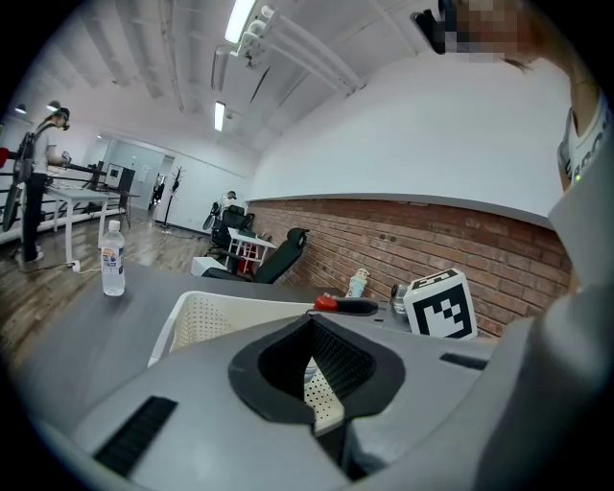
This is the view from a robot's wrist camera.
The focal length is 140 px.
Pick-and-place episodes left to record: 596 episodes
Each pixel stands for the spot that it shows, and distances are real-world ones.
need distance the spot at (324, 144) to the spot at (387, 315)
Answer: It comes to 1690 millimeters.
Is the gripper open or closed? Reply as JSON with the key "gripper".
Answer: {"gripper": "open"}
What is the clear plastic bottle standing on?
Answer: The clear plastic bottle is standing on the grey table.
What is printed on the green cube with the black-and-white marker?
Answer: The cube is white, not green; it has a black-and-white square pattern.
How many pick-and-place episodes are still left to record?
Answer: 596 episodes
